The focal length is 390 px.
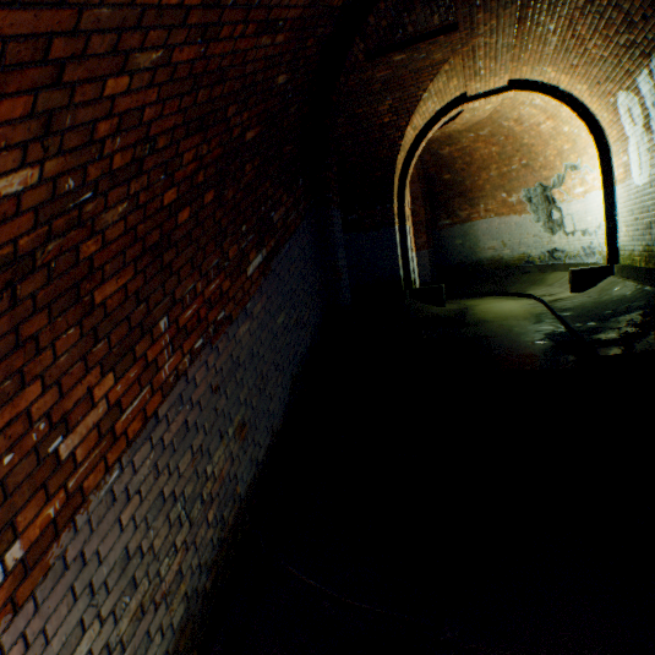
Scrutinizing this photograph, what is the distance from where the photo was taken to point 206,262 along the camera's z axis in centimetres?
299

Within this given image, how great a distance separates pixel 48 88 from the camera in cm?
144

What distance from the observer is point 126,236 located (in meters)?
2.22

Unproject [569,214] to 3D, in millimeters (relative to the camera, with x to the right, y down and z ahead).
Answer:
(6419, -2964, 10155)

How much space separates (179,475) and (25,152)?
1999mm

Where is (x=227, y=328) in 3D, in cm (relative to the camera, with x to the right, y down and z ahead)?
(-81, 1, 322)

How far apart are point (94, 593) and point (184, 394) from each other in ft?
3.79

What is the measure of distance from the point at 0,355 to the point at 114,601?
1.47 meters

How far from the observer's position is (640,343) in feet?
14.1

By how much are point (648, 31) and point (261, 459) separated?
22.9 ft

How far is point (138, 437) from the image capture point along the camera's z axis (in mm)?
2366

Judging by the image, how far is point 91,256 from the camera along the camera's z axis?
2.01 metres

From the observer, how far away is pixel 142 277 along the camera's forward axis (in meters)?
2.39

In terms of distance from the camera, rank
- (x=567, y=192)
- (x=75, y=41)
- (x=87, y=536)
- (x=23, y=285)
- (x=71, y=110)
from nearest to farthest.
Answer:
(x=75, y=41) → (x=71, y=110) → (x=23, y=285) → (x=87, y=536) → (x=567, y=192)

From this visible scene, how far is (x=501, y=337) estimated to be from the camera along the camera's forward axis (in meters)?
6.31

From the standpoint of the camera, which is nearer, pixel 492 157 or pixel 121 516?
pixel 121 516

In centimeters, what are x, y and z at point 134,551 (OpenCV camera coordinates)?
(-111, 129, 228)

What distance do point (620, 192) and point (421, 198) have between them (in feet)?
20.6

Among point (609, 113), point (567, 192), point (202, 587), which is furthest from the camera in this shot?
point (567, 192)

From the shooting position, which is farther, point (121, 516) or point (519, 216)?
point (519, 216)

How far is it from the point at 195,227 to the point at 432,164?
1169 cm

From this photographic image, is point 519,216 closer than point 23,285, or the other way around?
point 23,285

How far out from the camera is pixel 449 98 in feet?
28.1
